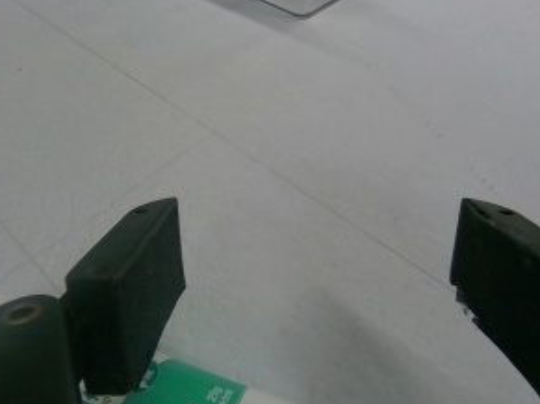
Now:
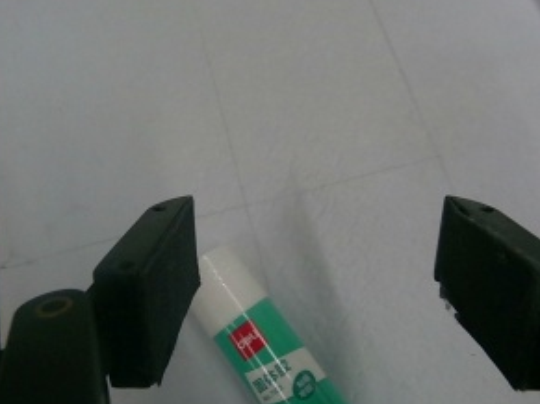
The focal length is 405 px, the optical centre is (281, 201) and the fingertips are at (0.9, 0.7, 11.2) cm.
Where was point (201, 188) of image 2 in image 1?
out of view
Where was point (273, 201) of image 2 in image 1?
[62, 240]
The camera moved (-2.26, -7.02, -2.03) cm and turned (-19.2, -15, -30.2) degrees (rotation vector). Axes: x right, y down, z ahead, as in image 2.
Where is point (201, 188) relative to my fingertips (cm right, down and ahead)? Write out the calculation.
Match in image 1: out of view, so can't triangulate
Depth ≈ 18.2 cm
Right of the camera = (x − centre x) × depth / focal length = (201 − 281) × 18.2 / 405 = -3.6 cm
Down from the camera = (y − centre y) × depth / focal length = (188 − 201) × 18.2 / 405 = -0.6 cm
From the fingertips = (right, down, depth) − fingertips = (-3.6, -0.6, 18.2) − (0.9, 0.7, 11.2) = (-4.5, -1.3, 7.0) cm
Would closing now pinch that exact spot? no
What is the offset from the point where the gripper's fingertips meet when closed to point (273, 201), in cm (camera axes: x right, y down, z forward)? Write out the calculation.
Match in image 1: (62, 240)
Lens distortion: small
Without the rotation = (62, 240) rotated by (19.2, 15, 30.2) degrees = (216, 24)
Parallax in y = 24 − 201 = -177 px
Pixels from centre = 24 − 201 = -177 px
Depth = (focal length × move down − pixels from centre × move ahead) / parallax = (405 × (-7.02) − (-177) × (-2.03)) / (-177) = (-2843.1 − 359.31) / (-177) = -3202.41 / (-177) = 18.1 cm
Right of the camera = (x − centre x) × depth / focal length = (273 − 281) × 18.1 / 405 = -0.4 cm
Down from the camera = (y − centre y) × depth / focal length = (201 − 201) × 18.1 / 405 = 0.0 cm
From the fingertips = (right, down, depth) − fingertips = (-0.4, 0.0, 18.1) − (0.9, 0.7, 11.2) = (-1.3, -0.7, 6.9) cm
Would closing now pinch that exact spot? no
